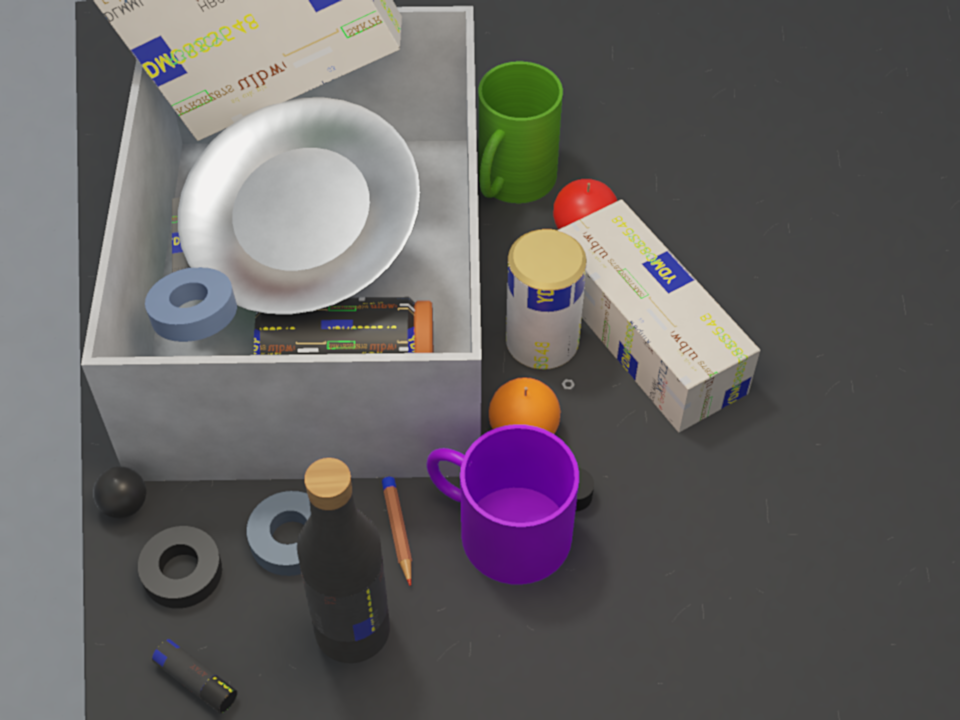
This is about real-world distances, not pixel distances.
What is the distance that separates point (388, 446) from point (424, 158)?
0.373 m

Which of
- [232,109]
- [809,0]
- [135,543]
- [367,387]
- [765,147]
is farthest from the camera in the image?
[809,0]

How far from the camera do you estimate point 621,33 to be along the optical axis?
1527 millimetres

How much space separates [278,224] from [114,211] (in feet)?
0.451

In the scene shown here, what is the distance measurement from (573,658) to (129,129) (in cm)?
57.7

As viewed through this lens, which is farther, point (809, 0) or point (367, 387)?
point (809, 0)

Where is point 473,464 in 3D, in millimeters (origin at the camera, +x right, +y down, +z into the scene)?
(-5, 83, 1122)

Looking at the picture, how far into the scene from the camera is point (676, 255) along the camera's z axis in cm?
134.5

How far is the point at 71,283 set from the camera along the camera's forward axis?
2.230 m

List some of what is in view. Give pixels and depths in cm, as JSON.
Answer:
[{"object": "pencil", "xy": [397, 526], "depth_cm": 116.1}, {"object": "plate", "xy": [300, 204], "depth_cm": 120.9}]

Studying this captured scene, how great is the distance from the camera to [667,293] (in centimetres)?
123.1

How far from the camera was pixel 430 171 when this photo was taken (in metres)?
1.403

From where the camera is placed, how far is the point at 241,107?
1244 mm

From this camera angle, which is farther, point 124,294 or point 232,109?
point 232,109

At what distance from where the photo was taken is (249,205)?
3.989 ft

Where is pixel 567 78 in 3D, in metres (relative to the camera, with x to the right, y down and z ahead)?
(0.092, -0.297, 1.486)

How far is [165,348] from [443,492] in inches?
11.92

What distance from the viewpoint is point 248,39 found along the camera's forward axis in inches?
47.25
